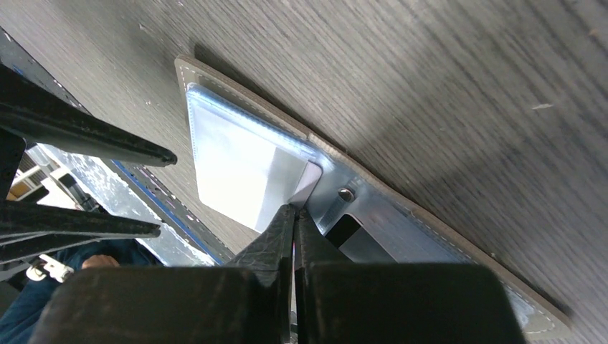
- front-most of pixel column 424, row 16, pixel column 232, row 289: pixel column 232, row 289
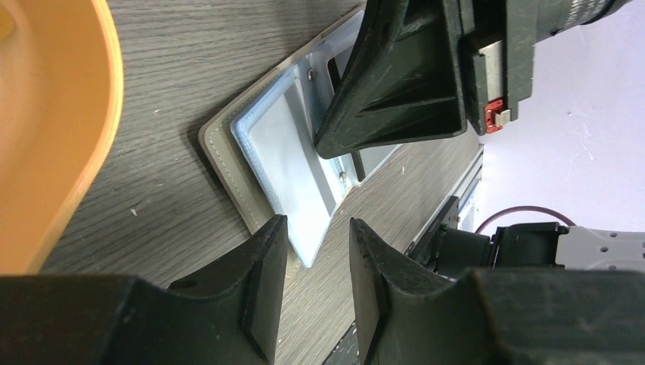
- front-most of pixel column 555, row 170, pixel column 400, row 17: pixel column 400, row 17
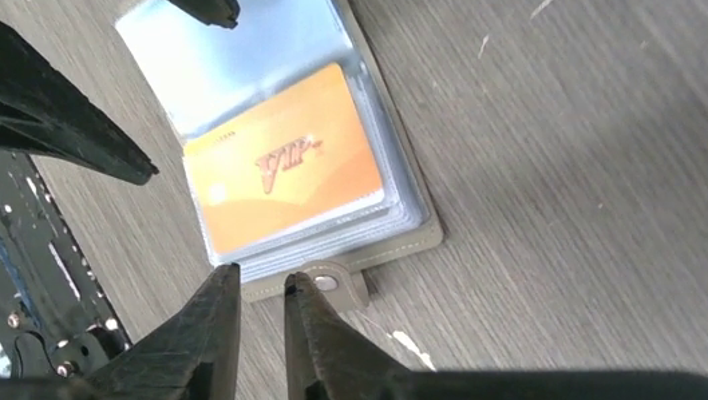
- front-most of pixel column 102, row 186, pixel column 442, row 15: pixel column 442, row 15
